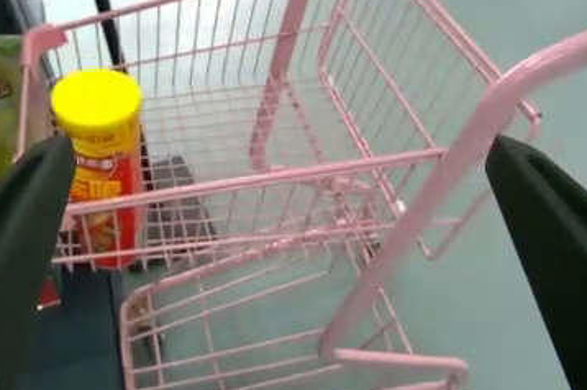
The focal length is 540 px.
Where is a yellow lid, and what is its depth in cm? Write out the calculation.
Pixel: (95, 97)
Edges: (51, 99), (141, 99)
Size in the image = 141 - 51 = 90 px
Actual size ≈ 6.8 cm
Distance = focal length * actual size / size in the image = 540 * 6.8 / 90 = 40.8 cm
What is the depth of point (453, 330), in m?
1.172
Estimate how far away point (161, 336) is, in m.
1.130
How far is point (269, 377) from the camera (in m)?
1.089
